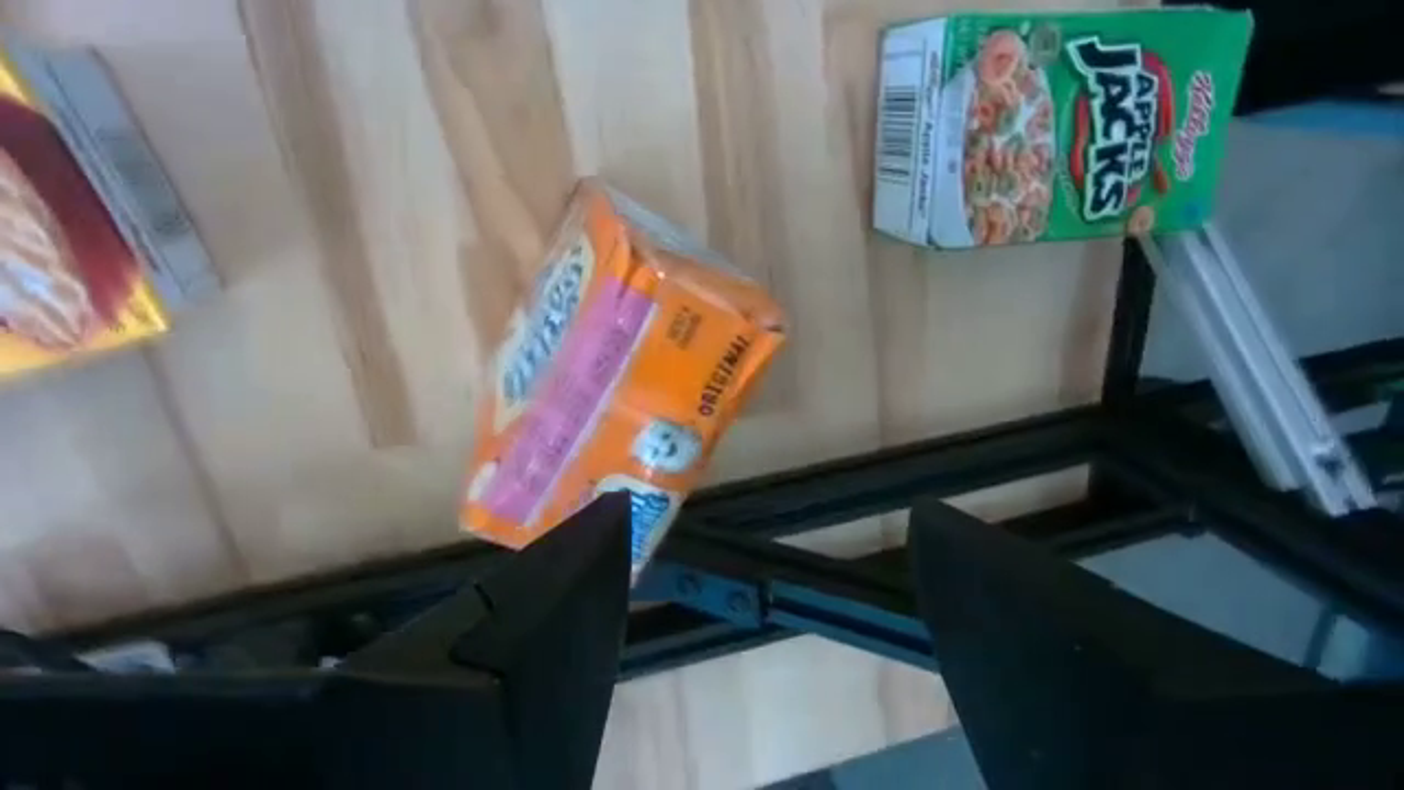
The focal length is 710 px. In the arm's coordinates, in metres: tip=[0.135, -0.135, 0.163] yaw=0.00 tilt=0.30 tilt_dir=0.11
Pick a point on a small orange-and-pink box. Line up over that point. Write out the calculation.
Small orange-and-pink box: at (621, 360)
Where the gripper would land: (702, 439)
Error right in the picture: about -0.015 m
Error up in the picture: about 0.018 m
Picture right, in the arm's axes = (cos(yaw), sin(yaw)) = (cos(0.00), sin(0.00)) = (1.000, 0.000)
Picture up, in the arm's axes = (-sin(yaw), cos(yaw)) = (0.000, 1.000)
Move = error right * picture right + error up * picture up = -0.015 * (1.000, 0.000) + 0.018 * (0.000, 1.000) = (-0.015, 0.018) m
Target = tip + move = (0.135, -0.135) + (-0.015, 0.018) = (0.120, -0.117) m
Length of the move = sqrt((-0.015)^2 + 0.018^2) = 0.023 m
Lined up already (within 0.02 m)? 0.023 >= 0.02, so no
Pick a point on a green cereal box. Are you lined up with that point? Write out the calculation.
Green cereal box: at (1051, 121)
Where the gripper would land: (702, 439)
Error right in the picture: about 0.142 m
Error up in the picture: about 0.068 m
Picture right, in the arm's axes = (cos(yaw), sin(yaw)) = (cos(0.00), sin(0.00)) = (1.000, 0.000)
Picture up, in the arm's axes = (-sin(yaw), cos(yaw)) = (0.000, 1.000)
Move = error right * picture right + error up * picture up = 0.142 * (1.000, 0.000) + 0.068 * (0.000, 1.000) = (0.142, 0.068) m
Target = tip + move = (0.135, -0.135) + (0.142, 0.068) = (0.277, -0.067) m
Length of the move = sqrt(0.142^2 + 0.068^2) = 0.157 m
Lined up (within 0.02 m)? 0.157 >= 0.02, so no
